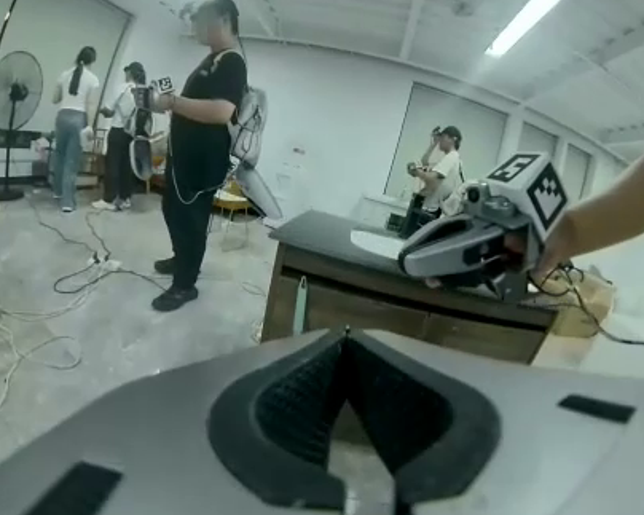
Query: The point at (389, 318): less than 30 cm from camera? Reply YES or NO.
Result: NO.
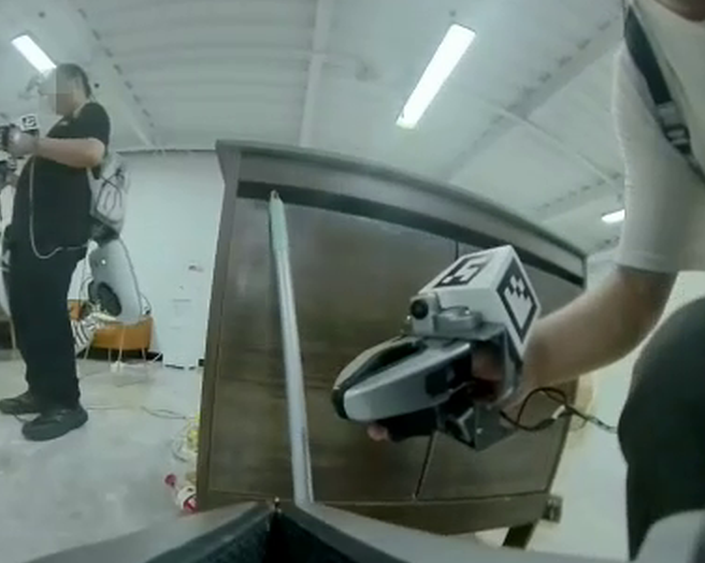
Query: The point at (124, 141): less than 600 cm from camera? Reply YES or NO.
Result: YES.
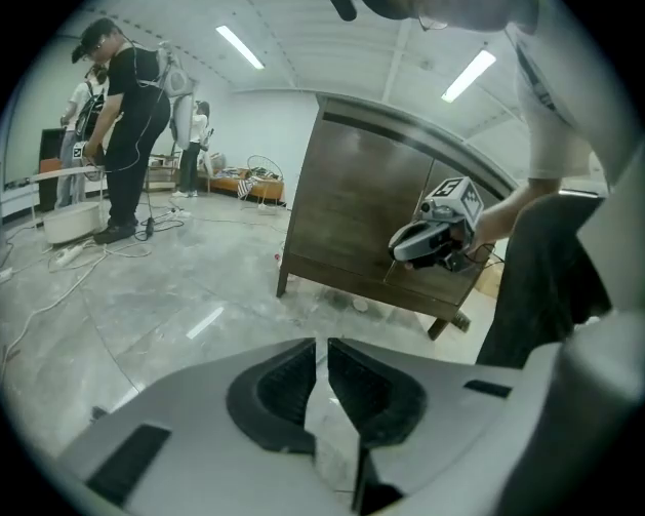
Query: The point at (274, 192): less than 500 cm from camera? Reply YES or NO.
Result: YES.
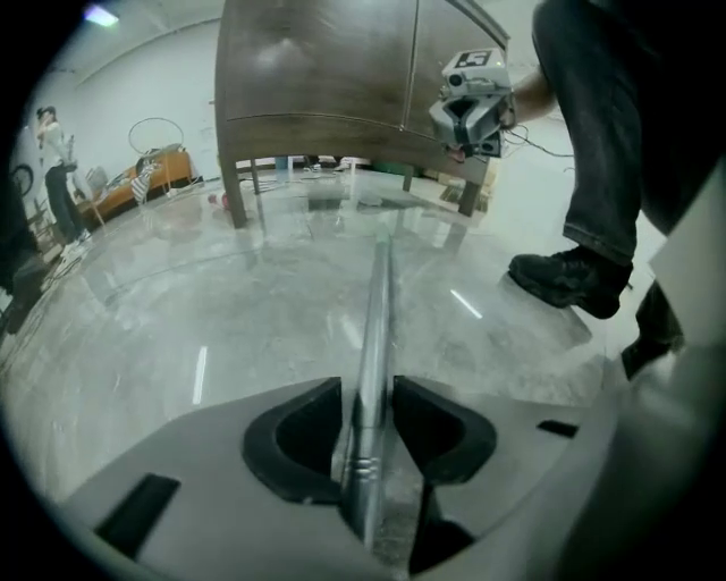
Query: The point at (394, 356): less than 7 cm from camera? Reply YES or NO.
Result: NO.
